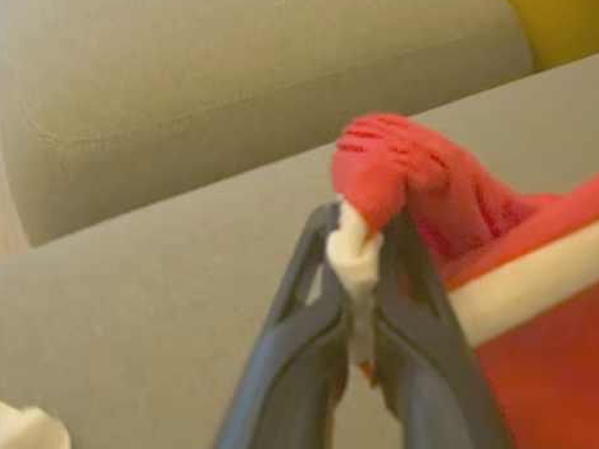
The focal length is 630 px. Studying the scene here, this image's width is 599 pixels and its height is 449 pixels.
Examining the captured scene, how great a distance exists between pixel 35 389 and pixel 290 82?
14.15 inches

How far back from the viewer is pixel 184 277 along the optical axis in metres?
0.401

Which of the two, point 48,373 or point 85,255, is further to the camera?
point 85,255

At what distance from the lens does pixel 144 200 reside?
59.0cm

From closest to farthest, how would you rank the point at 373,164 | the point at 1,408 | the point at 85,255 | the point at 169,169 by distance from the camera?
the point at 373,164, the point at 1,408, the point at 85,255, the point at 169,169

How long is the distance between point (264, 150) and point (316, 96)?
7.4 cm

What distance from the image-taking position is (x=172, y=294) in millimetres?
394

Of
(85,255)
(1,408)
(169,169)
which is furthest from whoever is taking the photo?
(169,169)

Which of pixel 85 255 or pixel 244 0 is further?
pixel 244 0

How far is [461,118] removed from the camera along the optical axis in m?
0.504

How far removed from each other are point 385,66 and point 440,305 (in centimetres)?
58.3

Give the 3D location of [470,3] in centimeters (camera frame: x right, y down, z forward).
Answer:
(18.9, -24.6, 66.6)

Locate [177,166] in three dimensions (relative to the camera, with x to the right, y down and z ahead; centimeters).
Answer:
(-11.3, -5.5, 59.4)

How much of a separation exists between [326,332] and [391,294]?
0.033 feet

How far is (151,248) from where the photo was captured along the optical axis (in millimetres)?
423

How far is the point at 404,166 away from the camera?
99 millimetres

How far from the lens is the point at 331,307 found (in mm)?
82

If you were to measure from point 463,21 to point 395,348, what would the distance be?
0.644 meters

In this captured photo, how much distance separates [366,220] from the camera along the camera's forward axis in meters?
0.091

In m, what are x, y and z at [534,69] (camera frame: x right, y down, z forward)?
(0.269, -0.176, 0.692)

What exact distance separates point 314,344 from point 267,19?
0.595 meters

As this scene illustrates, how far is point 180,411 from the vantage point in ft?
1.127
